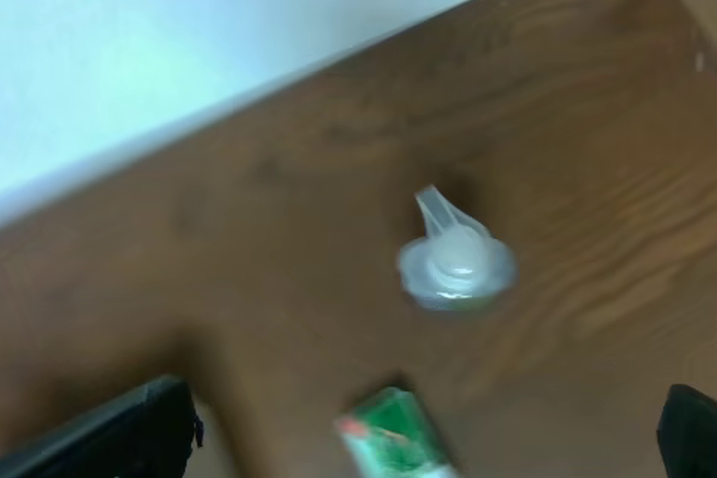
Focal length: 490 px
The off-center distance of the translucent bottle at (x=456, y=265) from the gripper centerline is 2 cm to the right.
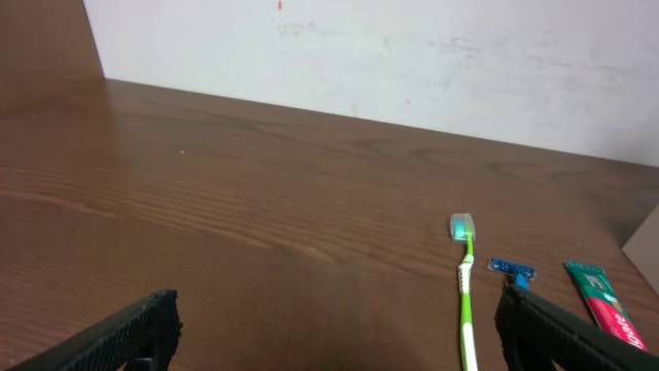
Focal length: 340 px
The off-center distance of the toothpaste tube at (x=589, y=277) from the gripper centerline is 25 cm to the right.
